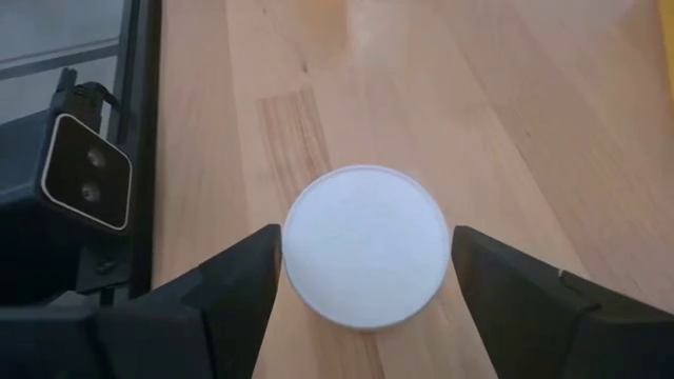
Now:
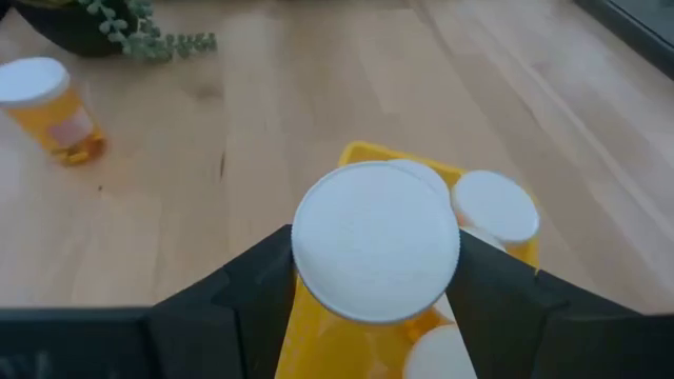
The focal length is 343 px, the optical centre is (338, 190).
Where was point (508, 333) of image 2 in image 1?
on the gripper
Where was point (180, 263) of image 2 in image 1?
[473, 43]
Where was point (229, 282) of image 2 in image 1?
on the gripper
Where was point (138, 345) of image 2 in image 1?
on the gripper
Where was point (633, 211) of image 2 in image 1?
out of view
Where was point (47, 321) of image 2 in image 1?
on the gripper
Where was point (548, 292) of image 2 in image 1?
on the gripper
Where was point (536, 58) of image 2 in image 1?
out of view
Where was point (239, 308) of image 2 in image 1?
on the gripper
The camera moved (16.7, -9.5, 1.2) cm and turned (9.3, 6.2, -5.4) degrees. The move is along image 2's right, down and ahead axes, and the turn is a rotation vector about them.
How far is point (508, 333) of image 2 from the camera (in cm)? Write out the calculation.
In image 1: it moves with the camera, so can't triangulate
Depth ≈ 7.0 cm
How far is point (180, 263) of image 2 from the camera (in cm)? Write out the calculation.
In image 1: (473, 43)
Lens distortion: small
Corrected for the turn = (473, 43) rotated by (-9.3, -6.2, 5.4) degrees = (436, 119)
Disparity in x = 436 - 180 = 256 px
Pixels from centre = 436 - 338 = 98 px
Depth = (focal length × move right - pixels from centre × move ahead) / disparity = (343 × 16.7 - 98 × 1.2) / 256 = (5728.1 - 117.6) / 256 = 5610.5 / 256 = 21.9 cm
